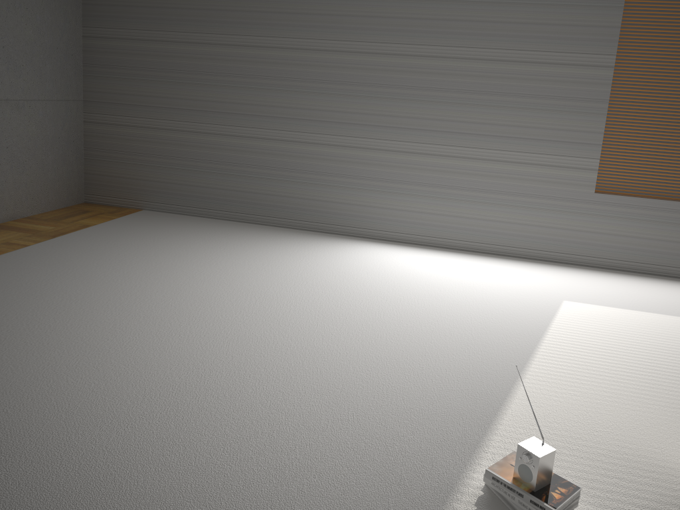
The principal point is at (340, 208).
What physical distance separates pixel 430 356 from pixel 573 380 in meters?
0.73

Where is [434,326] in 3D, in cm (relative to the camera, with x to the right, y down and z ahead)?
(58, 73, 361)

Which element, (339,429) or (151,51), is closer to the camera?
(339,429)

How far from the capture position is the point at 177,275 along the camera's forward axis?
4.21 meters

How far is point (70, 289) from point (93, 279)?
22 cm

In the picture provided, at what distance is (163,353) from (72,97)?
397 centimetres

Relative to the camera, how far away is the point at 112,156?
6.18 metres

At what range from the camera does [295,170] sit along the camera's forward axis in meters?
5.73

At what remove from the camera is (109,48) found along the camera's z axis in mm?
5973

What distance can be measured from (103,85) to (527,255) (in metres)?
4.53

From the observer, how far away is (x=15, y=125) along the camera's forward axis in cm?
530

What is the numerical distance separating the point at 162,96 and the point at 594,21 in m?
4.07

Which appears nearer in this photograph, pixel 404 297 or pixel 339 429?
pixel 339 429

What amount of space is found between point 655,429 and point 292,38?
4.30 m

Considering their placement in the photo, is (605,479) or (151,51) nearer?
(605,479)

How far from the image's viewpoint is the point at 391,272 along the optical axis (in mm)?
4638

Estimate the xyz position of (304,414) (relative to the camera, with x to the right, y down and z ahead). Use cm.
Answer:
(-15, 89, 252)

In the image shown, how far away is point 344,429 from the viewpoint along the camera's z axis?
7.97 feet

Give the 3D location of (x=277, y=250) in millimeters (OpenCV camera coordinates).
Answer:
(-537, 365, 5024)

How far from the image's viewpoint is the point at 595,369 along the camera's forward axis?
10.4 ft

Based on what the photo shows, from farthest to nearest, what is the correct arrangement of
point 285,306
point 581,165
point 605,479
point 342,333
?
point 581,165, point 285,306, point 342,333, point 605,479

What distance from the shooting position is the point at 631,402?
2.84 meters

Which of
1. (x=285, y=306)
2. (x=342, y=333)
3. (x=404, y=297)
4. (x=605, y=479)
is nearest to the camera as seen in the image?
(x=605, y=479)
